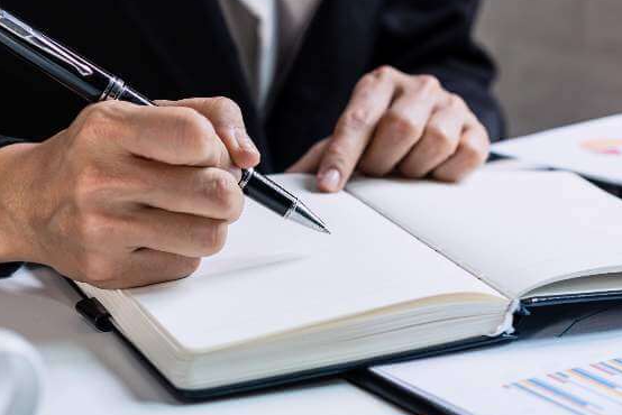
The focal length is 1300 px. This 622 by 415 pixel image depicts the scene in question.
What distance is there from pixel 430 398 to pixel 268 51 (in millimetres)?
748

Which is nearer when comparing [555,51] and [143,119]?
[143,119]

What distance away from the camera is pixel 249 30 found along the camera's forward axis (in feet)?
4.28

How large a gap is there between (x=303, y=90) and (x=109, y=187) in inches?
25.2

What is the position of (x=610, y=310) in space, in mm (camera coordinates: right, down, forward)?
(169, 58, 727)

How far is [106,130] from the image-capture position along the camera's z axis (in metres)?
0.70

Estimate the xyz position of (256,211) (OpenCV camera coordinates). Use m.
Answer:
(-0.03, 0.00, 0.83)

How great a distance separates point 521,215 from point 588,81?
1.25 meters

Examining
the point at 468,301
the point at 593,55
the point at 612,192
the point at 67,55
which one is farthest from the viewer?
the point at 593,55

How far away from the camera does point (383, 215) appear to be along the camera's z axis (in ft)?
2.76

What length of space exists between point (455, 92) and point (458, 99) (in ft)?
0.96

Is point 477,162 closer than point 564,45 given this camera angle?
Yes

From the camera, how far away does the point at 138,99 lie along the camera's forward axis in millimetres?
815

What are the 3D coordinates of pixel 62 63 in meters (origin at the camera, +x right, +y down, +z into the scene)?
(-0.15, -0.09, 0.80)

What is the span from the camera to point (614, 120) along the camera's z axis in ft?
3.71

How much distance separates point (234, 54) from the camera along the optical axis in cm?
119

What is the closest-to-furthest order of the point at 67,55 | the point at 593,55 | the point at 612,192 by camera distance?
the point at 67,55
the point at 612,192
the point at 593,55

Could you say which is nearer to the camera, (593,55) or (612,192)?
(612,192)

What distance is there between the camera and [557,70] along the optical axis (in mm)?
2062

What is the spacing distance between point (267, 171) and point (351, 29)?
19cm

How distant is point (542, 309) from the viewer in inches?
28.9

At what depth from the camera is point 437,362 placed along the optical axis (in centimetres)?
66

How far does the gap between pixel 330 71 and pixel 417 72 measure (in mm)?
111
